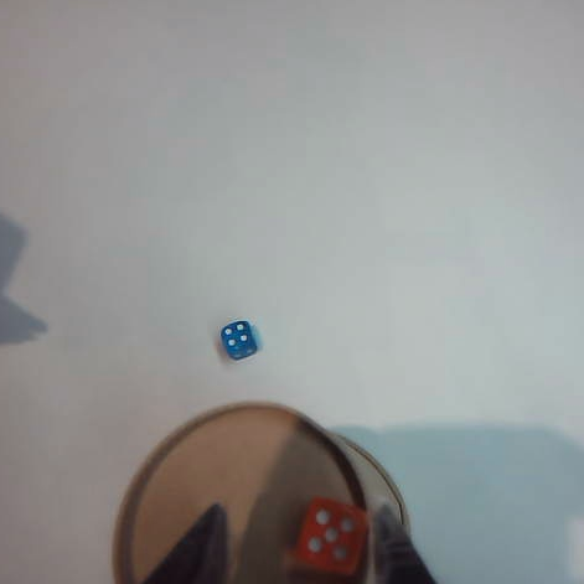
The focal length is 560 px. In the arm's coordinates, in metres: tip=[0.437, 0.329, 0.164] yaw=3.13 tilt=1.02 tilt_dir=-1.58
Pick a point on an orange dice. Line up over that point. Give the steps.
Orange dice: at (334, 535)
Going straight down, the gripper lands at: (309, 515)
Offset right in the image: about 0.005 m
Offset up in the image: about -0.004 m
Image right, in the arm's axes = (cos(yaw), sin(yaw)) = (cos(3.13), sin(3.13)) = (-1.000, 0.012)
Image up, in the arm's axes = (-sin(yaw), cos(yaw)) = (-0.012, -1.000)
Move = offset right * image right + offset up * image up = 0.005 * (-1.000, 0.012) + (-0.004) * (-0.012, -1.000) = (-0.005, 0.004) m
Goal = tip + move = (0.437, 0.329) + (-0.005, 0.004) = (0.432, 0.333) m
Distance to move = sqrt((-0.005)^2 + 0.004^2) = 0.006 m
Lined up before moving (within 0.02 m)? 0.006 < 0.02, so yes
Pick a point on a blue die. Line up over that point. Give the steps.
Blue die: at (239, 342)
Going straight down, the gripper lands at: (309, 515)
Offset right in the image: about -0.037 m
Offset up in the image: about 0.068 m
Image right, in the arm's axes = (cos(yaw), sin(yaw)) = (cos(3.13), sin(3.13)) = (-1.000, 0.012)
Image up, in the arm's axes = (-sin(yaw), cos(yaw)) = (-0.012, -1.000)
Move = offset right * image right + offset up * image up = -0.037 * (-1.000, 0.012) + 0.068 * (-0.012, -1.000) = (0.036, -0.068) m
Goal = tip + move = (0.437, 0.329) + (0.036, -0.068) = (0.473, 0.261) m
Distance to move = sqrt(0.036^2 + (-0.068)^2) = 0.077 m
Lined up before moving (within 0.02 m)? 0.077 >= 0.02, so no
